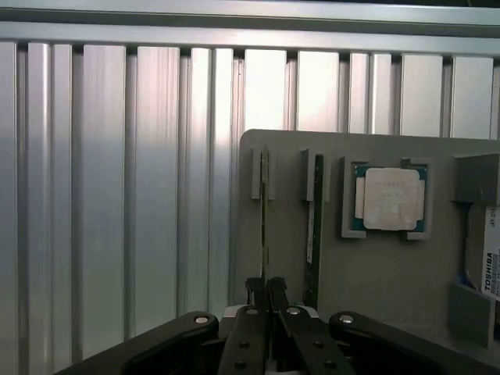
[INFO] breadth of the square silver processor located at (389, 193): 4.9 cm
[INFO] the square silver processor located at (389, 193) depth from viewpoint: 21.4 cm
